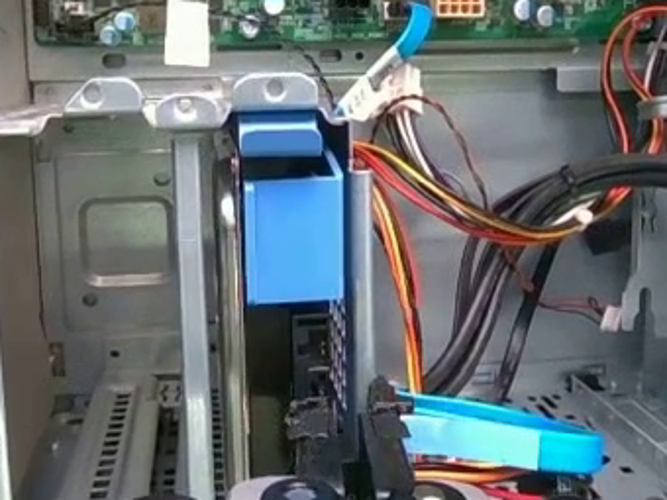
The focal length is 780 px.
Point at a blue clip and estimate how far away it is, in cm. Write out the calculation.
Position in the image: (467, 430)
Edges: (497, 465), (505, 407)
Apparent span = √((505 − 497)² + (465 − 407)²) = 59 px
True span ≈ 1.4 cm
Distance from the camera = focal length × true span / apparent span = 780 × 1.4 / 59 = 18.5 cm
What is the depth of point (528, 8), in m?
0.303
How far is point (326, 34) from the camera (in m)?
0.302
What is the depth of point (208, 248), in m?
0.169
